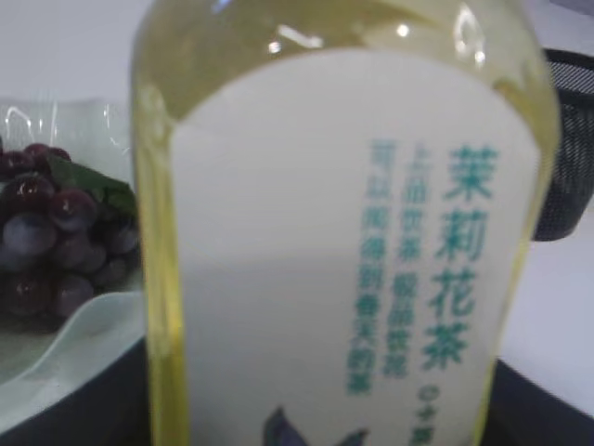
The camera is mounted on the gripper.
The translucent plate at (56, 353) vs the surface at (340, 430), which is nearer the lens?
surface at (340, 430)

